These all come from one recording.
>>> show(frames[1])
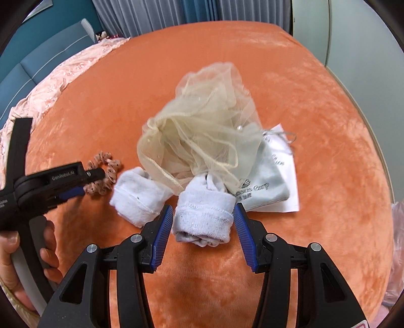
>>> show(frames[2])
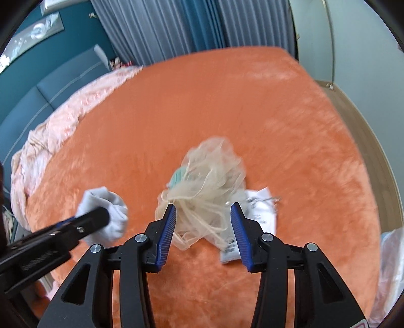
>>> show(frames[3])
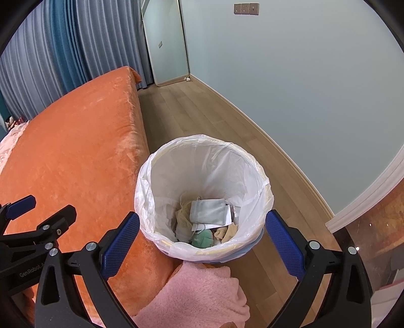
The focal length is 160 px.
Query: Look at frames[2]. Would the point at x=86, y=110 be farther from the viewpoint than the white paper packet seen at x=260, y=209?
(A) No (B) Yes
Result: B
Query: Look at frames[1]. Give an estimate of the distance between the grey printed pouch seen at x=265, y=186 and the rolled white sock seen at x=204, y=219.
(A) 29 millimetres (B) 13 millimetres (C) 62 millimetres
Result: C
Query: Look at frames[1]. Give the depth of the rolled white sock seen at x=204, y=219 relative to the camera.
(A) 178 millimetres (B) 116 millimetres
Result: B
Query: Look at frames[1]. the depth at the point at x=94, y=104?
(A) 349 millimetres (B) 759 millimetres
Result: A
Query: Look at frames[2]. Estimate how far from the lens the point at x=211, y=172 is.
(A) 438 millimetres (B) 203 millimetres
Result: B
